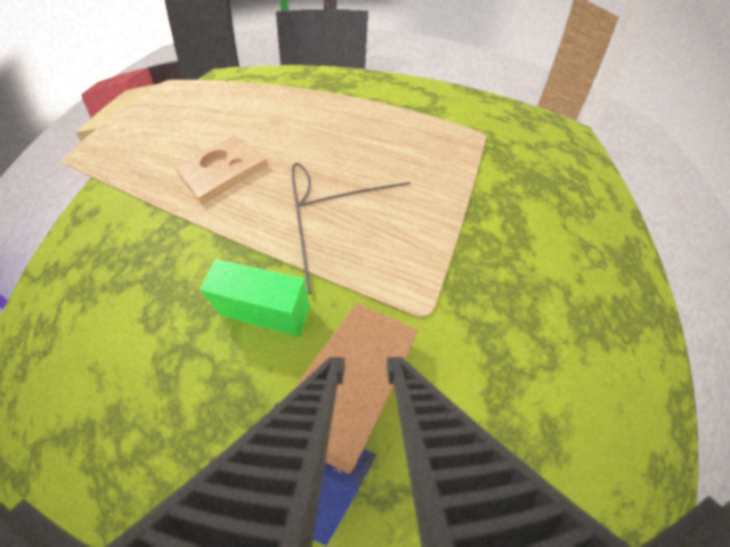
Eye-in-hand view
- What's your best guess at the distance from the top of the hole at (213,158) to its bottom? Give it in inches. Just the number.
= 0.4
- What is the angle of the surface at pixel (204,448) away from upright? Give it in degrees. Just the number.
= 90
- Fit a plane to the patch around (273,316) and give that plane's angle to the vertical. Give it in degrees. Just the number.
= 0
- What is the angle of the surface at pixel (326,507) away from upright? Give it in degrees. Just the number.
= 90
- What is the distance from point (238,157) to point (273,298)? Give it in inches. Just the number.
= 8.2
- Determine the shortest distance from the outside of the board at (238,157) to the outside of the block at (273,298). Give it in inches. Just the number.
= 4.4
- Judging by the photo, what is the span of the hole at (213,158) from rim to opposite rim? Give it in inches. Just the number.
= 1.4
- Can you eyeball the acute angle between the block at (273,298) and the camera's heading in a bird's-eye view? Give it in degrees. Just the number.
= 82
